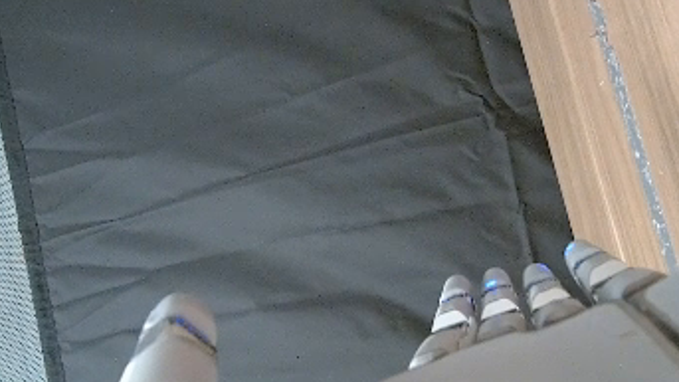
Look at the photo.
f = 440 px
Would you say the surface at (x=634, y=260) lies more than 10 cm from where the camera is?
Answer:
yes
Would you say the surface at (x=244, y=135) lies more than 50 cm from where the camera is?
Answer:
yes
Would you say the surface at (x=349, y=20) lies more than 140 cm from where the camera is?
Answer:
no
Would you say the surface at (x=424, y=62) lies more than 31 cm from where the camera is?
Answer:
yes
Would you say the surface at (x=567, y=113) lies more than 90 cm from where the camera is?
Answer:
no
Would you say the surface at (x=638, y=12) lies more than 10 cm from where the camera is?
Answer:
yes
